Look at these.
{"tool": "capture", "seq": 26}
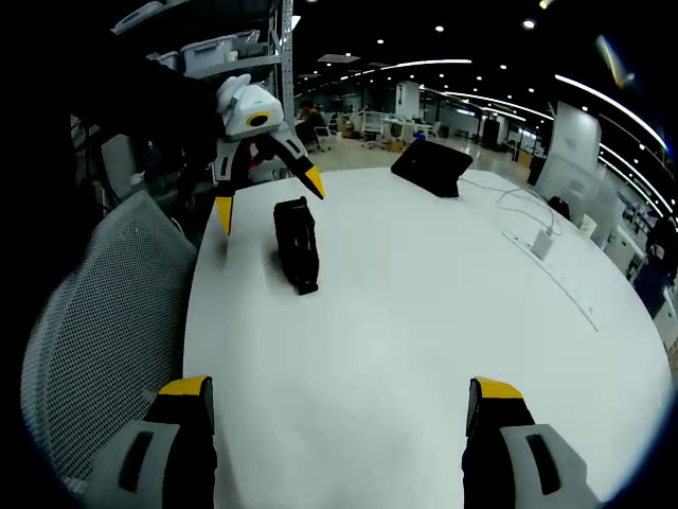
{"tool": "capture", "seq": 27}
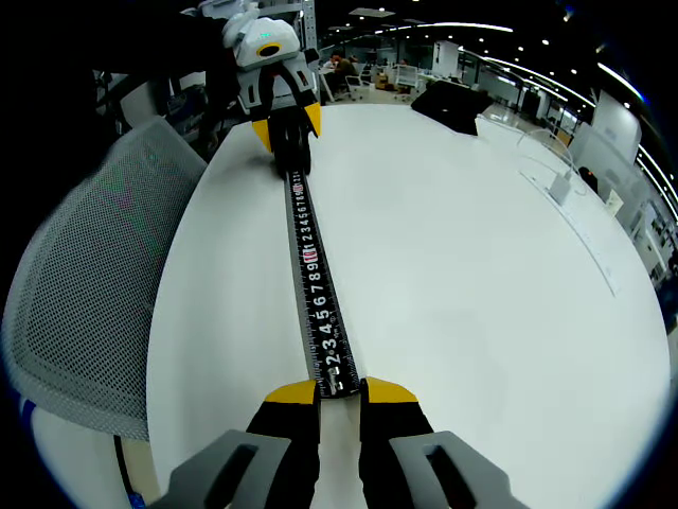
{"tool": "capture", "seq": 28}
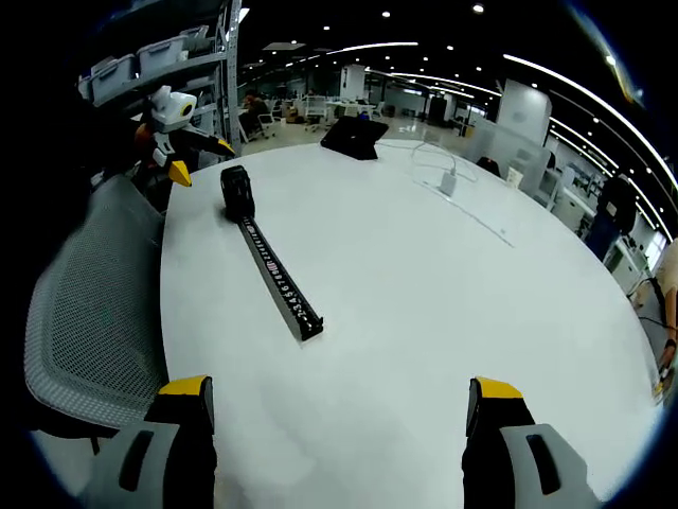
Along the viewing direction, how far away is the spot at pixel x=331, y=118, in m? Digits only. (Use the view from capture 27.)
0.44
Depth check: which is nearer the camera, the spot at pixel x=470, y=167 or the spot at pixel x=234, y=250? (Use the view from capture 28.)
spot at pixel x=234, y=250
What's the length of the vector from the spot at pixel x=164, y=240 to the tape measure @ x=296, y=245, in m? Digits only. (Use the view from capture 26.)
0.24
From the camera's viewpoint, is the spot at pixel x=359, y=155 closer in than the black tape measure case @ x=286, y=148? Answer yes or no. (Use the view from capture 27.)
No
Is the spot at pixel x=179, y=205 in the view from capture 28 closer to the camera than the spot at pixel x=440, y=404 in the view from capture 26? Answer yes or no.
No
